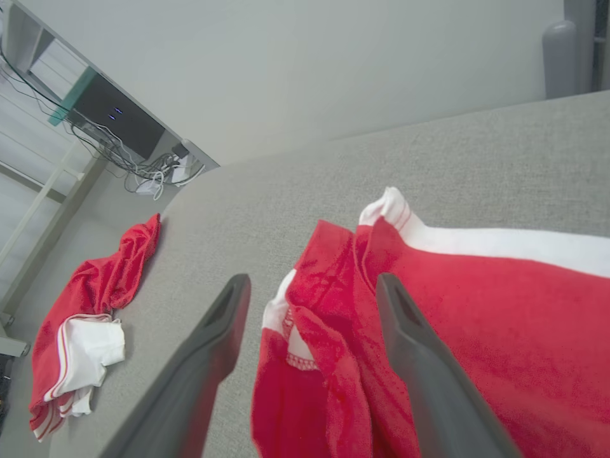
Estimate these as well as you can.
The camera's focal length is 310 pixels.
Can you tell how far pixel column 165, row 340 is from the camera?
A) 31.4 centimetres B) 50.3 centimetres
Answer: A)
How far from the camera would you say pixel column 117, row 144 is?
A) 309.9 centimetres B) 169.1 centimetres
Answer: B)
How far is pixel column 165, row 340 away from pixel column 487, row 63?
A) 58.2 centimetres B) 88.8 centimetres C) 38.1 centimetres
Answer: A)
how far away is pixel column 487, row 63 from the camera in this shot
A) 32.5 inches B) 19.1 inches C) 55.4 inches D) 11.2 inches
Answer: B)
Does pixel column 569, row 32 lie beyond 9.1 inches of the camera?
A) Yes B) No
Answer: A)
